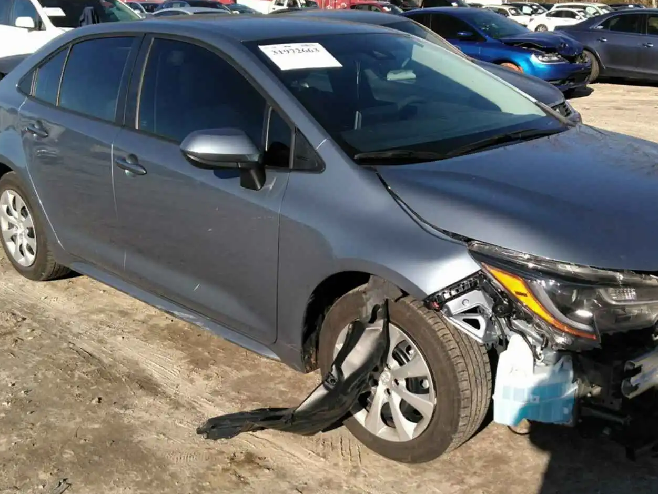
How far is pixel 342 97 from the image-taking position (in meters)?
3.74

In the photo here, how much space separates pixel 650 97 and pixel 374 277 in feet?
41.9

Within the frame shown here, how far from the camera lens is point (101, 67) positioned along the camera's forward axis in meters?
4.61

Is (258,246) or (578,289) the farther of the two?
(258,246)

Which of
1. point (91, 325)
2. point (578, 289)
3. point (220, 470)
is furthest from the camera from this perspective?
point (91, 325)

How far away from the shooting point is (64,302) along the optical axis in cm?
523

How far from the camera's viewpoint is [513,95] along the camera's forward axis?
14.7 ft

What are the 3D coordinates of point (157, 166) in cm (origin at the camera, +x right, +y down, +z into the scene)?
(-83, -39, 403)

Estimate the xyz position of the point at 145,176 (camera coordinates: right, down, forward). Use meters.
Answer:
(-0.90, -0.34, 4.09)

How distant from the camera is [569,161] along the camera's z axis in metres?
3.54

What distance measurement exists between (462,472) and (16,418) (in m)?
2.08

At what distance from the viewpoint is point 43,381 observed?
4186 mm

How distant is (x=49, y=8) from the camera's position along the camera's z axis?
42.4ft

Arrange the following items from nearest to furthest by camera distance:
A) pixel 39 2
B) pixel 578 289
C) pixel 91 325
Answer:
1. pixel 578 289
2. pixel 91 325
3. pixel 39 2

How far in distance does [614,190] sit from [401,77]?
4.44ft

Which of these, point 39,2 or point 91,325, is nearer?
point 91,325

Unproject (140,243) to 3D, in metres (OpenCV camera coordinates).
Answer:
(-0.97, -0.02, 4.25)

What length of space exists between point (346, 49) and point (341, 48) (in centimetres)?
3

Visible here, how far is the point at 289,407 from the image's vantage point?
3.77 meters

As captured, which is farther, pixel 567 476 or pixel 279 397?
pixel 279 397

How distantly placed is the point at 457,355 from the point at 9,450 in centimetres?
201

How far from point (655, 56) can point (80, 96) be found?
13112 millimetres

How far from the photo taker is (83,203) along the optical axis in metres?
4.60
